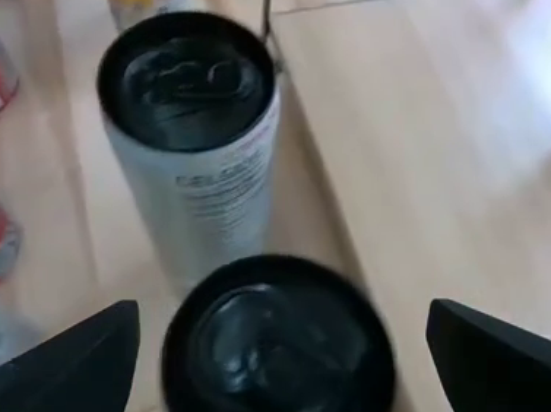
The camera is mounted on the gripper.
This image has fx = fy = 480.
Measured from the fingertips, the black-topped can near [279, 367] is 10 millimeters away.
